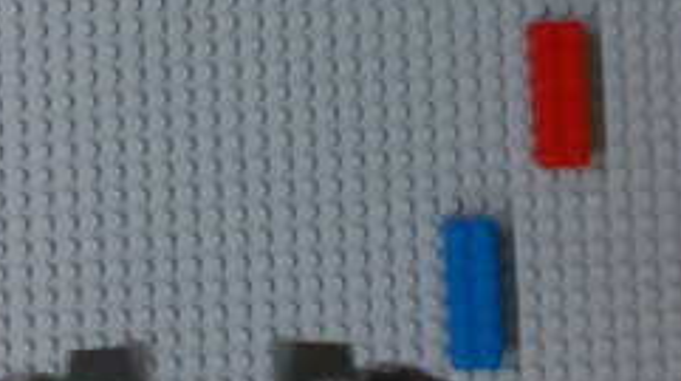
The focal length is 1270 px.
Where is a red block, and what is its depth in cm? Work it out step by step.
Position in the image: (558, 38)
Edge pixels: (556, 24), (562, 167)
Size in the image = √((562 − 556)² + (167 − 24)²) = 143 px
Real size ≈ 4.6 cm
Distance = focal length × real size / size in the image = 1270 × 4.6 / 143 = 40.9 cm
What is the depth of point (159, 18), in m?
0.42
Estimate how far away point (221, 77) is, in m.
0.42
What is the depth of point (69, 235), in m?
0.42
